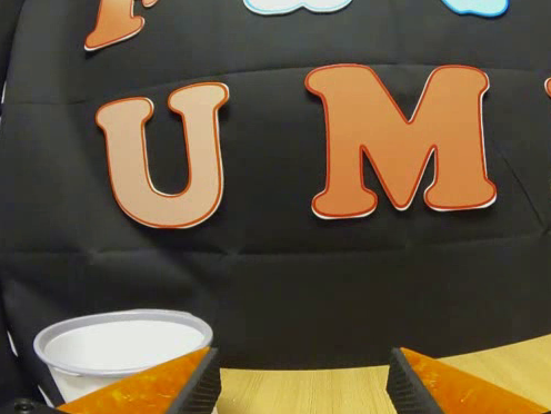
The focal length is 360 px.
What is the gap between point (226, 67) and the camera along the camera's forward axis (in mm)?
642

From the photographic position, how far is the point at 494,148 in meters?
0.571

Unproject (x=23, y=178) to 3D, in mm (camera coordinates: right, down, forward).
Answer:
(-613, -68, 703)

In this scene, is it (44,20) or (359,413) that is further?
(44,20)

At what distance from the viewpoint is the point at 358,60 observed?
609 millimetres

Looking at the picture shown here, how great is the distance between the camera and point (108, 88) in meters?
0.684

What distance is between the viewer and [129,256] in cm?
69.5

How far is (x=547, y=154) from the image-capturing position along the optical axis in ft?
1.821

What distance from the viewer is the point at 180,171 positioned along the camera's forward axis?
0.677m

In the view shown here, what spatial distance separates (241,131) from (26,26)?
78.4 cm

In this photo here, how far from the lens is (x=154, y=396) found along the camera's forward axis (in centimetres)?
9.7

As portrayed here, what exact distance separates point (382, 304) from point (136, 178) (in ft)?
1.833

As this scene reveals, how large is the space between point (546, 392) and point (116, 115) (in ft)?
3.333

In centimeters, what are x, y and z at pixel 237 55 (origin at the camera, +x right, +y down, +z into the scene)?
(-7.9, -33.7, 63.8)

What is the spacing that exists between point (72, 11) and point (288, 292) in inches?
37.17

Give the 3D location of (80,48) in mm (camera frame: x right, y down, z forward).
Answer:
(-484, -426, 691)

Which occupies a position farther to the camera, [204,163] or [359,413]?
[204,163]

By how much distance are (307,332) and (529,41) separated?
0.837 meters

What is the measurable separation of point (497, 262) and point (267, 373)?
52.2 centimetres

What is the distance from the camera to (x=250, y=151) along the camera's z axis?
2.101 feet
